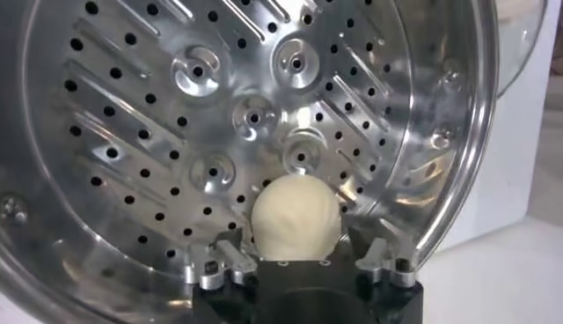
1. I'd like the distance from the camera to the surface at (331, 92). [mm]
228 mm.
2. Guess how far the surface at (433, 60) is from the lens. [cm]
21.8 cm.
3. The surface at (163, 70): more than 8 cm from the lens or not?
Yes.
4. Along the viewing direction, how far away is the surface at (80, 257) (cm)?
21.3 cm.
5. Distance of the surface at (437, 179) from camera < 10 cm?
No.
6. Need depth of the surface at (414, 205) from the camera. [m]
0.243 m.
